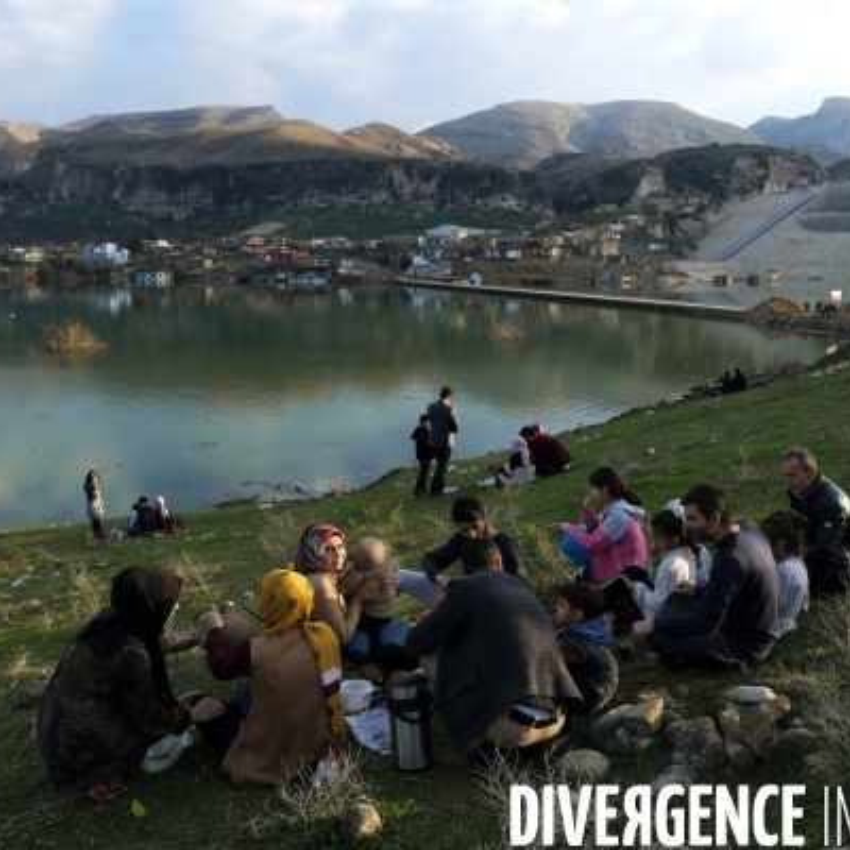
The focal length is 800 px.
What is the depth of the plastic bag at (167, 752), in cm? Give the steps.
Opposite edges: (141, 770), (192, 735)
Physical span: about 33.6 cm
Span in the image = sqrt((192 - 141)^2 + (770 - 735)^2) = 62 px
Distance from the camera = focal length * physical span / span in the image = 800 * 33.6 / 62 = 433.5 cm
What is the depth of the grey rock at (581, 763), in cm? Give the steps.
Opposite edges: (559, 765), (610, 765)
Physical span: about 23.5 cm
Span in the image = 610 - 559 = 51 px
Distance from the camera = focal length * physical span / span in the image = 800 * 23.5 / 51 = 368.6 cm
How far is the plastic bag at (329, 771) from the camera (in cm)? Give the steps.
Opposite edges: (342, 757), (313, 786)
Physical span: about 20.0 cm
Span in the image = sqrt((342 - 313)^2 + (786 - 757)^2) = 41 px
Distance from the camera = focal length * physical span / span in the image = 800 * 20.0 / 41 = 390.2 cm
